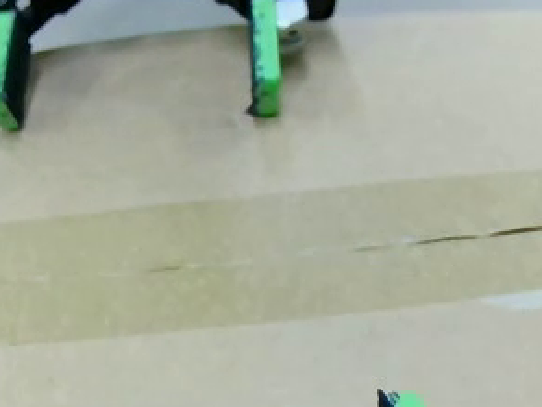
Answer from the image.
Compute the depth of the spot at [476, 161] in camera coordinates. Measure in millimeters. 217 mm
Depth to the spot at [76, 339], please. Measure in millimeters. 168 mm
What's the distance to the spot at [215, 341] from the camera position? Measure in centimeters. 16.9 cm
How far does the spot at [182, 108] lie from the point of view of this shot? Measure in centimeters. 23.5 cm
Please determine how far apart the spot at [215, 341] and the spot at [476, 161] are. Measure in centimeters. 10.8 cm
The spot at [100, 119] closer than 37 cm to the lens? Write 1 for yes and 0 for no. 1
